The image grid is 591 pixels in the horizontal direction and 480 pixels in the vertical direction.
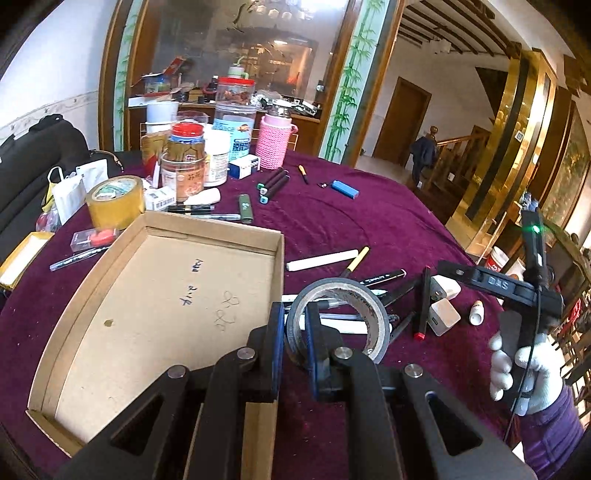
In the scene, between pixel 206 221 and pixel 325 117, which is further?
pixel 325 117

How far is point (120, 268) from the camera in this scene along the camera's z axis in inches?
8.76

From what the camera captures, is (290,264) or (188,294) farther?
(290,264)

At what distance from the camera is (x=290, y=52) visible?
96.7 centimetres

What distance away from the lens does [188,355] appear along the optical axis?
0.174 m

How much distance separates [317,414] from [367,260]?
0.256m

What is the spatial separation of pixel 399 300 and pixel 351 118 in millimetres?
1336

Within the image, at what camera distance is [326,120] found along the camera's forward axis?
1.141m

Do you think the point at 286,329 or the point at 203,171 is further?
the point at 203,171

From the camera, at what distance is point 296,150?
123.5 cm

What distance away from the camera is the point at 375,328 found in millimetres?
115

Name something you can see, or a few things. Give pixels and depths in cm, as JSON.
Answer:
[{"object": "white stick", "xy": [321, 259], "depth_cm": 32.0}, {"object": "plugs", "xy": [443, 314], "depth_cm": 26.2}, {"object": "blue lighter", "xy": [345, 189], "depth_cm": 54.8}, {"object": "open cardboard box", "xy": [166, 295], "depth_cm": 21.7}, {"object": "pink-sleeved bottle", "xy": [272, 140], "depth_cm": 50.9}, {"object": "yellow tape roll", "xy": [115, 201], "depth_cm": 25.3}]

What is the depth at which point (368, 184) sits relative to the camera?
26.46 inches

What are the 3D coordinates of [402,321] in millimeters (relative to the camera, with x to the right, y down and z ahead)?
(140, 95, 261)

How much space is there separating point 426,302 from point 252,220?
298 millimetres

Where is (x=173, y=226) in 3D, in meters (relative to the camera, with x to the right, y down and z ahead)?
(-0.167, -0.030, 0.280)

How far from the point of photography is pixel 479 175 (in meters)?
1.614

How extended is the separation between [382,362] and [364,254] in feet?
0.610
